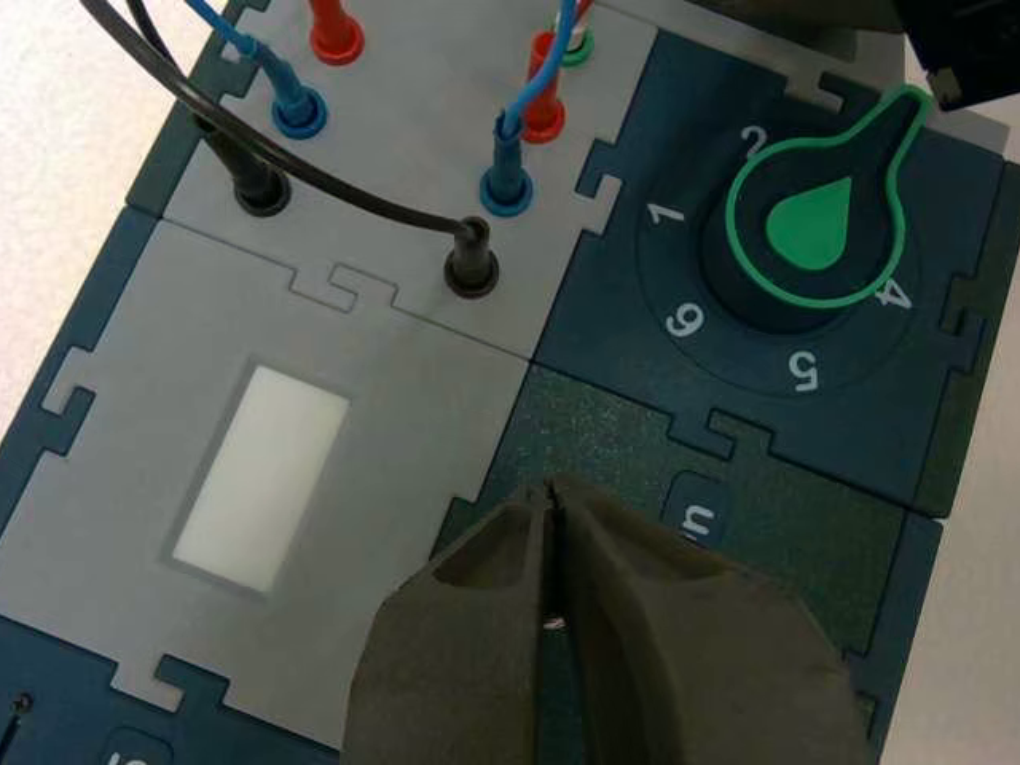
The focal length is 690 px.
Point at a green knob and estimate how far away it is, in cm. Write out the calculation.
Pixel: (808, 223)
Opposite edges: (815, 140), (879, 287)
Size in the image = sqrt((879 - 815)^2 + (287 - 140)^2) = 160 px
Real size: about 3.8 cm
Distance from the camera = focal length * real size / size in the image = 690 * 3.8 / 160 = 16.4 cm
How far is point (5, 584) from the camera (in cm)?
15.6
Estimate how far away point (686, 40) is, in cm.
18.6
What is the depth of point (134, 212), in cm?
17.1
